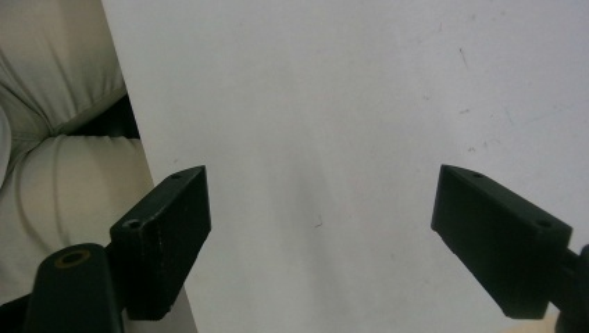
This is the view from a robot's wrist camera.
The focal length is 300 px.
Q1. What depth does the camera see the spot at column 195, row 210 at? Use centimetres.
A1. 9.1 centimetres or so.

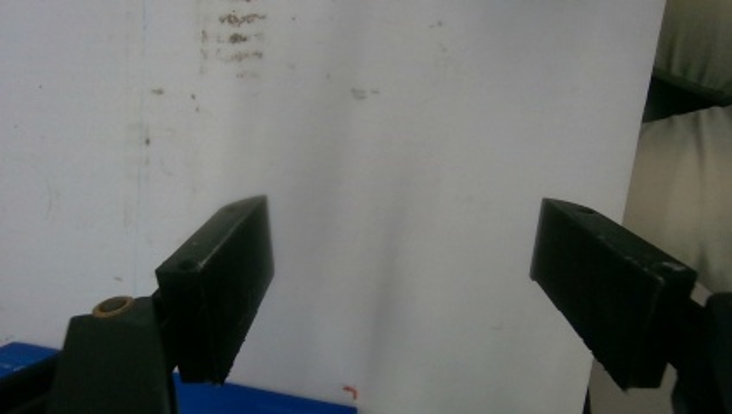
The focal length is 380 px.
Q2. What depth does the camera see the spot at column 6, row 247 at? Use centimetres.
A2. 25.0 centimetres or so.

